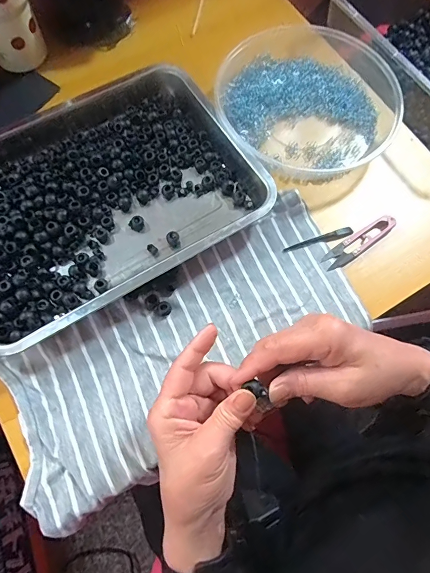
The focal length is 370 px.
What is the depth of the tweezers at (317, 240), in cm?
44.0
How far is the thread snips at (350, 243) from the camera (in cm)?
43.7
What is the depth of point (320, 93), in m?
0.464
